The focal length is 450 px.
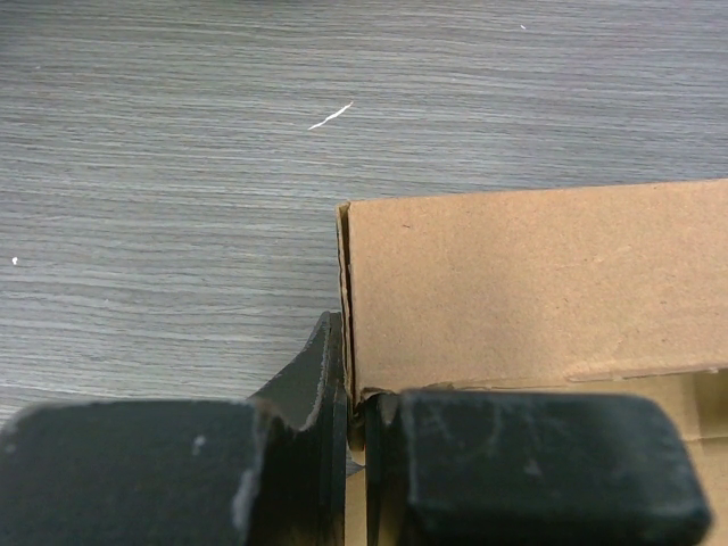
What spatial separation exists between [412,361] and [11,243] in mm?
202

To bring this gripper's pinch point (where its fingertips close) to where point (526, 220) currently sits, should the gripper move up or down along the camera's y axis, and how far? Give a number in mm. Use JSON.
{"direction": "up", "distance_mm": 31}

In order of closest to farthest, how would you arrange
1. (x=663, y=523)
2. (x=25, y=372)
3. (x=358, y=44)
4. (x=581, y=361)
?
(x=663, y=523)
(x=581, y=361)
(x=25, y=372)
(x=358, y=44)

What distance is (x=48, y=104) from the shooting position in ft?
0.727

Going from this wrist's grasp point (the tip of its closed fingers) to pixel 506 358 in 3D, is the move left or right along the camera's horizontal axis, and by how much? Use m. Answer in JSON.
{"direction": "right", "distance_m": 0.033}

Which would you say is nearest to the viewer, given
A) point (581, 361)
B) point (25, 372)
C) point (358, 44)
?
point (581, 361)

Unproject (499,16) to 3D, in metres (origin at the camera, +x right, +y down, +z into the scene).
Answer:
(0.071, -0.136, 0.233)

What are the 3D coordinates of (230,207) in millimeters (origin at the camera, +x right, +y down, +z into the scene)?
(-61, -31, 203)

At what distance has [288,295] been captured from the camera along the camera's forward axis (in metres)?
0.191

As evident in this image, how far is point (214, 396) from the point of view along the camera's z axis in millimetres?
179

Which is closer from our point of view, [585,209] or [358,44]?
[585,209]

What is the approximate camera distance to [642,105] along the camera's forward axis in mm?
216

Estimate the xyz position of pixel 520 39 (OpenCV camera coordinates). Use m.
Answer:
(0.080, -0.122, 0.228)

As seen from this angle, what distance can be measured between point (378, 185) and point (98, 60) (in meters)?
0.162

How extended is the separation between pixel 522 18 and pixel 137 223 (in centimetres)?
21.9

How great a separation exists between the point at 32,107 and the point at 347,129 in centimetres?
15.9

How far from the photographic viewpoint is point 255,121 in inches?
8.53

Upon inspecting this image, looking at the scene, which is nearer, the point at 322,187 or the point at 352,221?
the point at 352,221

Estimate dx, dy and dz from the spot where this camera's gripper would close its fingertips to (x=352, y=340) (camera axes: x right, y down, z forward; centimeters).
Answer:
(0.0, -0.4, -5.1)

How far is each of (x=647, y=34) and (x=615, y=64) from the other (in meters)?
0.027

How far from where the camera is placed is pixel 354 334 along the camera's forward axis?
9.8 centimetres

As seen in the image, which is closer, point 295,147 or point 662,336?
point 662,336

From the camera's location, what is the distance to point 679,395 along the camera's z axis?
174 mm

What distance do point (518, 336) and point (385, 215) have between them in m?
0.040

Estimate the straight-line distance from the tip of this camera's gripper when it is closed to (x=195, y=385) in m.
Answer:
0.077

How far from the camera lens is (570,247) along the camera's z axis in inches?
3.96

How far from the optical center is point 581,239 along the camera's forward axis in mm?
101
